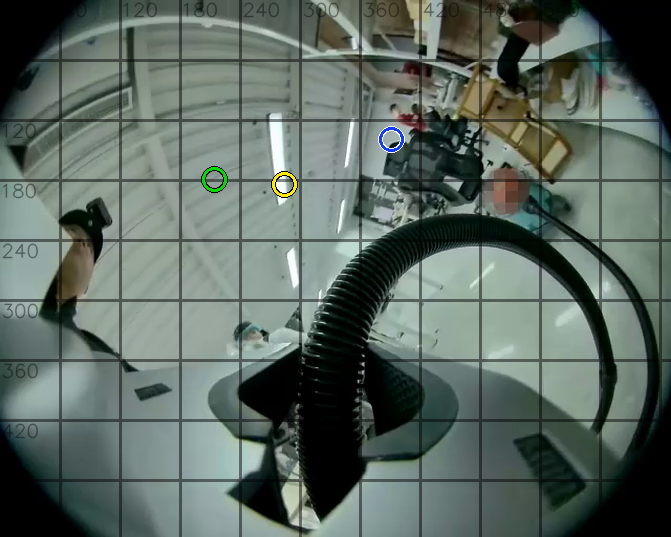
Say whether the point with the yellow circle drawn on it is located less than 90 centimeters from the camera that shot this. no
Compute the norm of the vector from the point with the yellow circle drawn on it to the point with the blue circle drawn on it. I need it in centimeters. 413
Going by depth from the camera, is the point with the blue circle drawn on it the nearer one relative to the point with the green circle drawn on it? no
